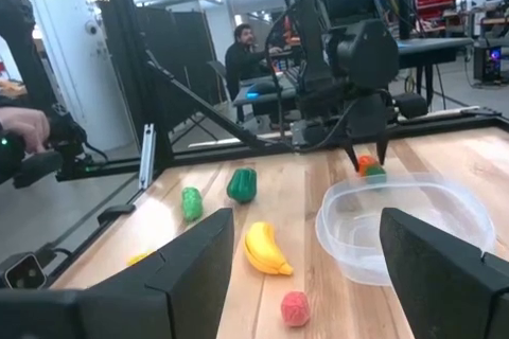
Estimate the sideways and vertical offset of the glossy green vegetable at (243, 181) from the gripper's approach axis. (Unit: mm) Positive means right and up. -64, -166
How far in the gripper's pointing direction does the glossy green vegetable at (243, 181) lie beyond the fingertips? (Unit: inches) 16.1
